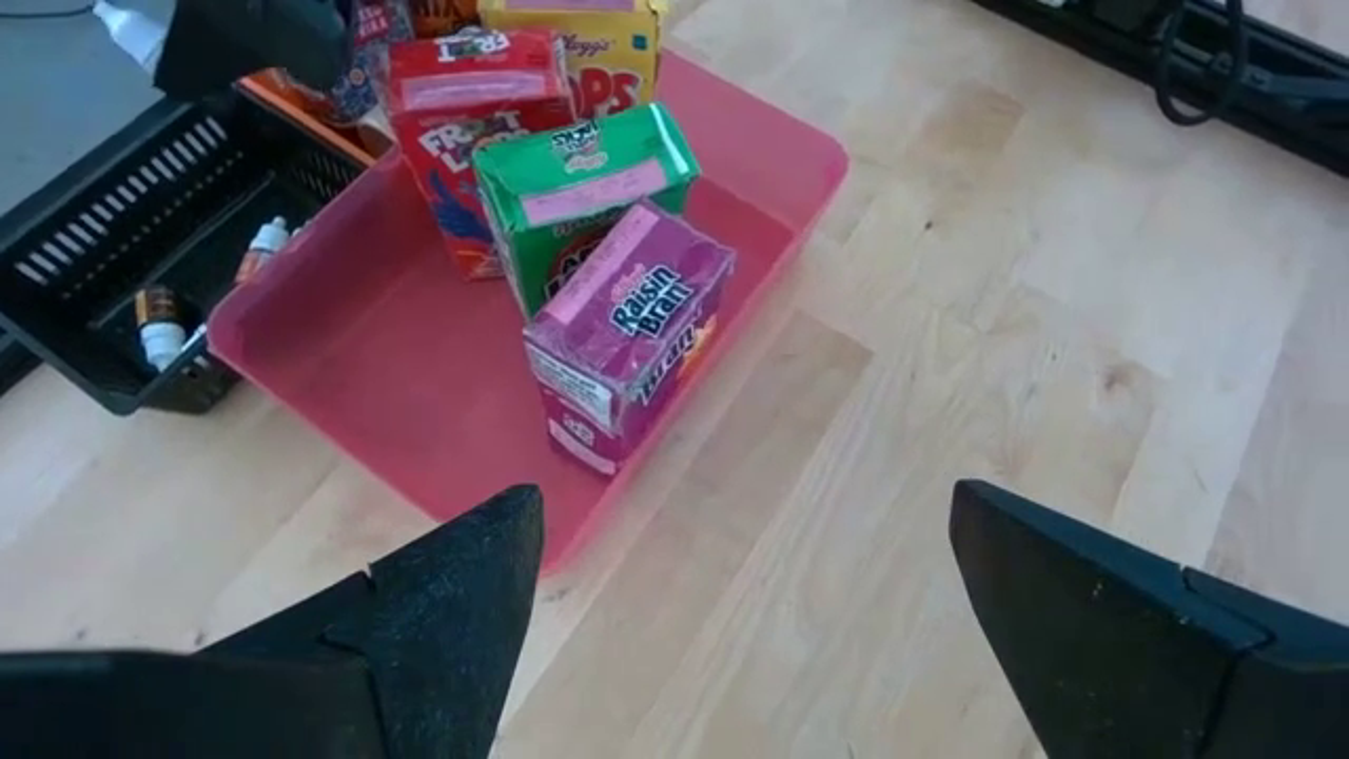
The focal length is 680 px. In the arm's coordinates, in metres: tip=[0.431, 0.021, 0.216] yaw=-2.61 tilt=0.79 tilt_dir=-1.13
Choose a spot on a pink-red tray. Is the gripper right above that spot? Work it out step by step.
Pink-red tray: pixel (380, 359)
Going straight down, the gripper lands at: (658, 632)
Offset right in the picture ≈ -0.146 m
Offset up in the picture ≈ 0.132 m
Picture right, in the arm's axes = (cos(yaw), sin(yaw)) = (cos(-2.61), sin(-2.61)) = (-0.862, -0.507)
Picture up, in the arm's axes = (-sin(yaw), cos(yaw)) = (0.507, -0.862)
Move = offset right × picture right + offset up × picture up = -0.146 × (-0.862, -0.507) + 0.132 × (0.507, -0.862) = (0.193, -0.040) m
Goal = tip + move = (0.431, 0.021) + (0.193, -0.040) = (0.624, -0.019) m
Length of the move = √(0.193² + (-0.040)²) = 0.197 m
Lined up (within 0.02 m)? 0.197 ≥ 0.02, so no
